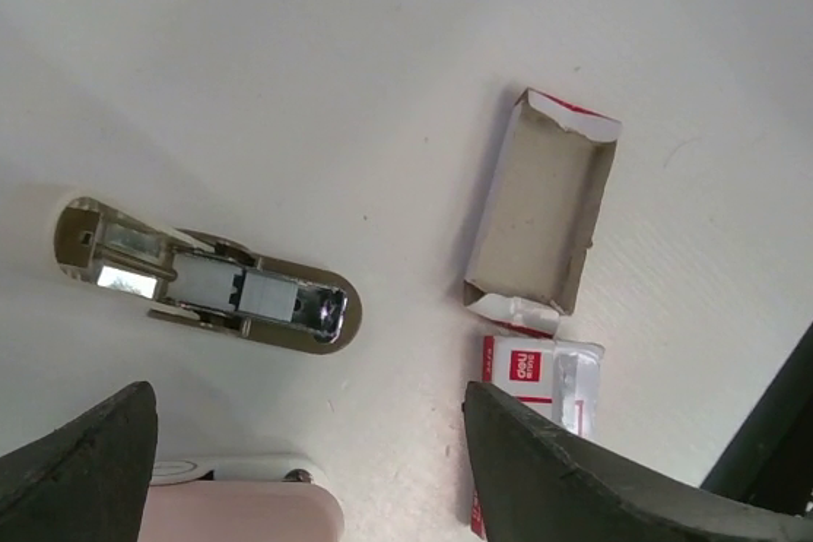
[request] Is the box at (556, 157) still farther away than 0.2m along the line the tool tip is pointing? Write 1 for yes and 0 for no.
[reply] 0
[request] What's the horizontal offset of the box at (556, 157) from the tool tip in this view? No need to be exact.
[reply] right 0.09m
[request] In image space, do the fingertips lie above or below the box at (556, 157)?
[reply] below
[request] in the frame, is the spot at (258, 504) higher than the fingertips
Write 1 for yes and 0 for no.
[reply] 0
